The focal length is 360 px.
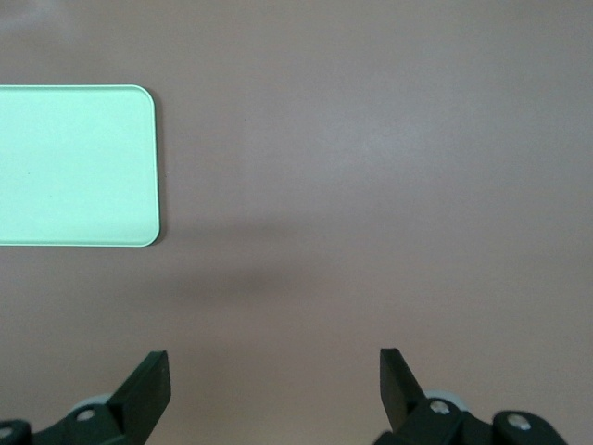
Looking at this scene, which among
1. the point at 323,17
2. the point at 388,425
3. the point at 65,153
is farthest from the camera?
the point at 388,425

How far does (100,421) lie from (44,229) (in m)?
0.645

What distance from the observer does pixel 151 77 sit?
1.911 ft

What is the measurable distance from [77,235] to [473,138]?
685 millimetres

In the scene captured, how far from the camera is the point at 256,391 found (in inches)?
25.49

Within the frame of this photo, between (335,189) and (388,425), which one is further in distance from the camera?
(388,425)

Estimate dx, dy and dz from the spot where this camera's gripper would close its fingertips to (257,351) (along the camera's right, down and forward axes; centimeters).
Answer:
(-6.3, 16.8, 47.4)

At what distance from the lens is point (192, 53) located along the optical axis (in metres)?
0.576

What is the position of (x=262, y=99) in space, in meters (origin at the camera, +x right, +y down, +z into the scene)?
(-0.059, -0.202, 0.582)

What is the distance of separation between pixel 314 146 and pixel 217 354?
40.4 cm

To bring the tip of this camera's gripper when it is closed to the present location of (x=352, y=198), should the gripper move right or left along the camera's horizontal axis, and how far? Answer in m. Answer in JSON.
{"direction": "right", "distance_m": 0.100}

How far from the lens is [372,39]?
0.564 m

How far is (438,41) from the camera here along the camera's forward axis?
561mm

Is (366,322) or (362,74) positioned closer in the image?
(362,74)

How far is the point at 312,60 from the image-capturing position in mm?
571

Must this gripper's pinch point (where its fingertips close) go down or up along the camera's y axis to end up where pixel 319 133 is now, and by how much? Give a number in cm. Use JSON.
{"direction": "up", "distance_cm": 20.8}

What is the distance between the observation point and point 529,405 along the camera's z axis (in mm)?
633

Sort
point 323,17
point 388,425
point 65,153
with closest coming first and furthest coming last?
point 323,17, point 65,153, point 388,425

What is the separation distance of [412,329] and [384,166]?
0.286 metres

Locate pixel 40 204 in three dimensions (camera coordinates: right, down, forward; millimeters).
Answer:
(-444, -34, 610)

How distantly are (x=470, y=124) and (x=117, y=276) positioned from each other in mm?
651

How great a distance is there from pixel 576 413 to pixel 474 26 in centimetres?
68.4

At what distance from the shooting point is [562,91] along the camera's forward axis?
1.849 feet

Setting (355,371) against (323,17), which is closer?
(323,17)

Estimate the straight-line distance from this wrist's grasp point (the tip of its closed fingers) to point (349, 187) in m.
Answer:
0.458

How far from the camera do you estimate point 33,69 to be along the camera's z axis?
58.7 cm

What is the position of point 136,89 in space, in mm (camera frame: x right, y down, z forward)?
(-265, -220, 582)
